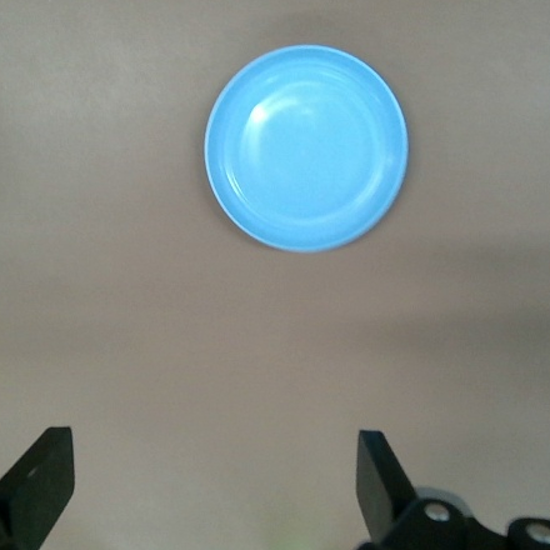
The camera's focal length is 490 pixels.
<question>distance gripper fingertips→the plate at pixel column 305, row 140? Tell me briefly.</question>
<answer>I estimate 38.6 cm.</answer>
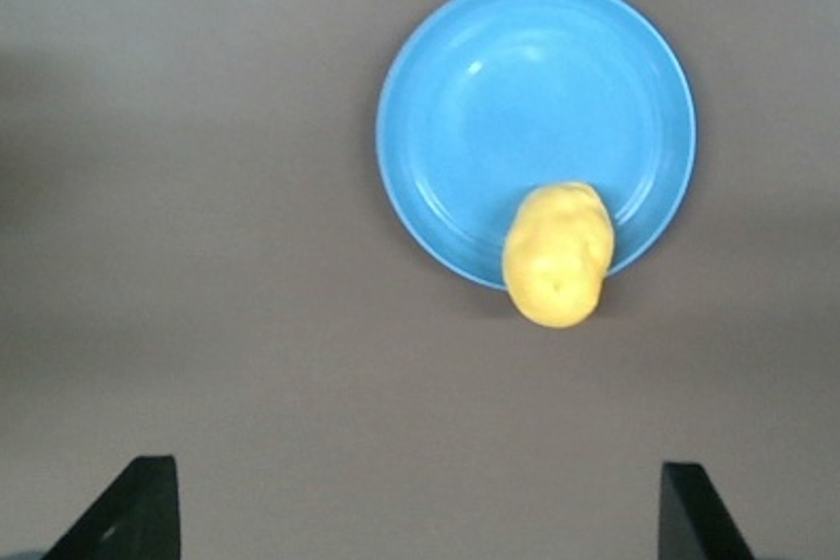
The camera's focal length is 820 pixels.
<question>distance gripper fingertips→the plate at pixel column 533, row 83? Tell me briefly.</question>
<answer>I estimate 39.0 cm.</answer>
